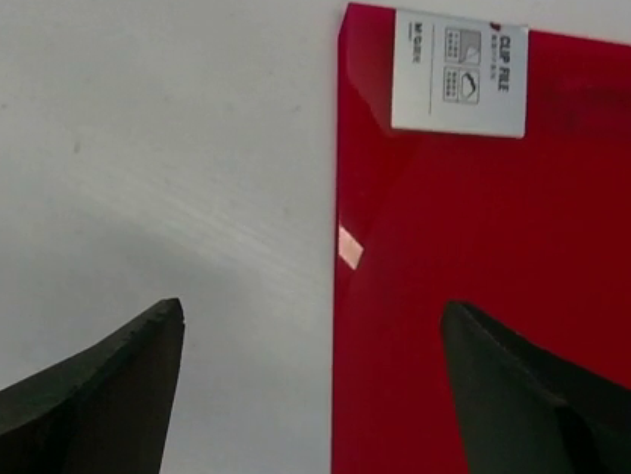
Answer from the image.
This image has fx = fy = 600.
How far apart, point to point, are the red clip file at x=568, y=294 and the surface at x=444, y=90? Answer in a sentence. From the red clip file at x=568, y=294 to the surface at x=444, y=90 it is 0.123 meters.
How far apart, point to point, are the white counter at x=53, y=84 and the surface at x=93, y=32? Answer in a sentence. From the white counter at x=53, y=84 to the surface at x=93, y=32 it is 0.026 meters.
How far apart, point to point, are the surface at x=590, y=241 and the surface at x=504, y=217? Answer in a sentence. From the surface at x=590, y=241 to the surface at x=504, y=217 it is 0.054 meters.
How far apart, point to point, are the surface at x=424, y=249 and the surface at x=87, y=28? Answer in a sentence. From the surface at x=424, y=249 to the surface at x=87, y=28 it is 0.173 meters.
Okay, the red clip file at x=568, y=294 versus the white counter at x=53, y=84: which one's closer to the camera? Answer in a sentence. Of the two, the red clip file at x=568, y=294 and the white counter at x=53, y=84, the one nearest the camera is the white counter.
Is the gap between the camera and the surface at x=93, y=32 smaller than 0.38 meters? Yes
